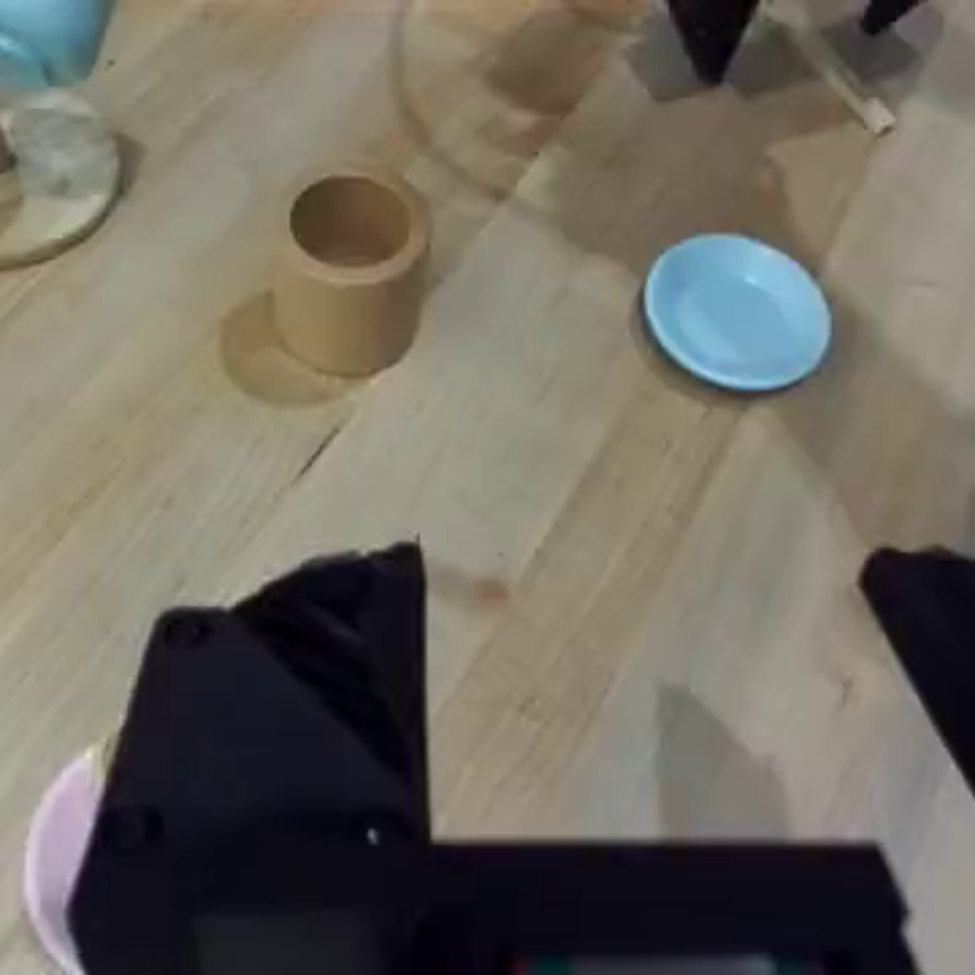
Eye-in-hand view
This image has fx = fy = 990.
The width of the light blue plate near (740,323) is 7.8 centimeters.
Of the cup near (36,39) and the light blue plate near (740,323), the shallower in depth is the cup.
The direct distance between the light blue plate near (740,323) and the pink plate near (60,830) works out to 32.2 centimeters.
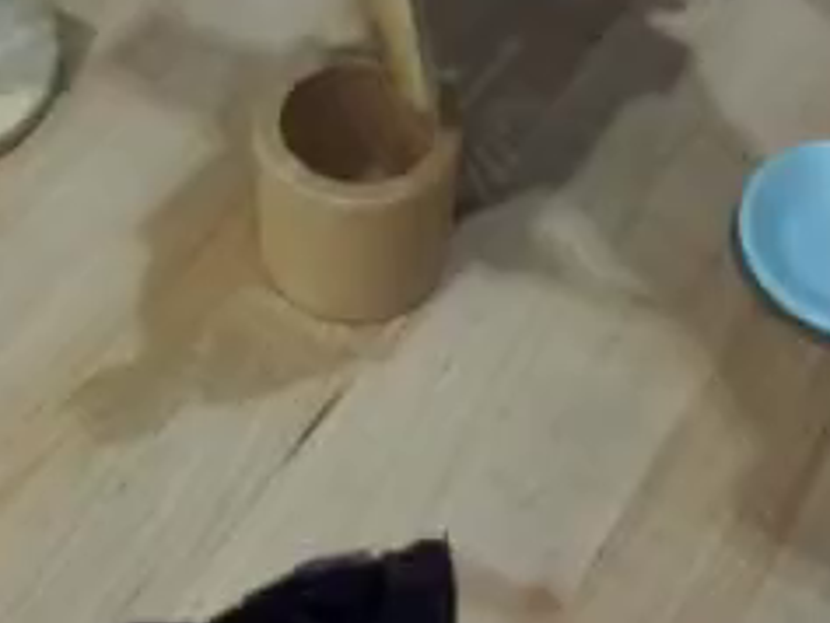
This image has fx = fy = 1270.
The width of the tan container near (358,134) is 5.3 centimeters.
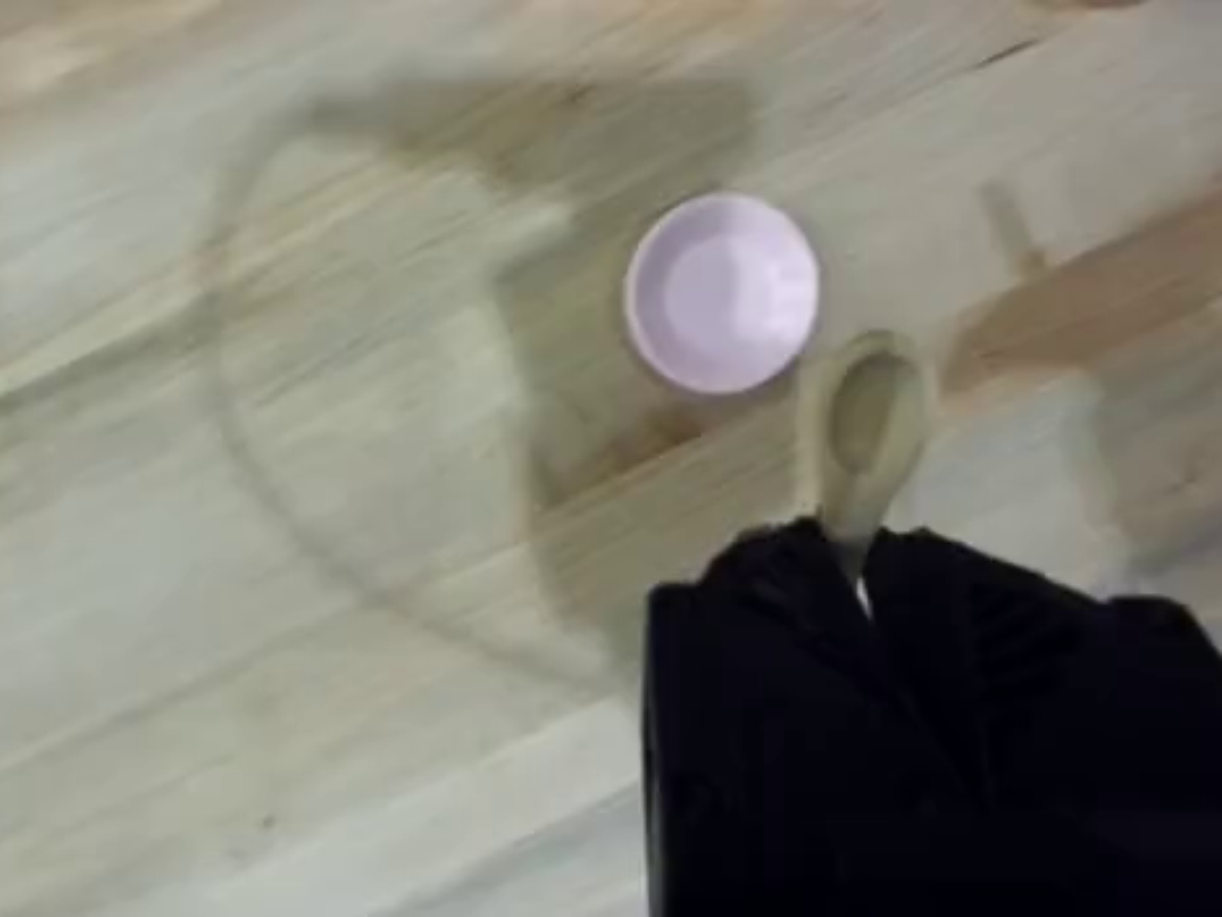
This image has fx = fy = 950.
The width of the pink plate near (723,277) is 8.0 centimeters.
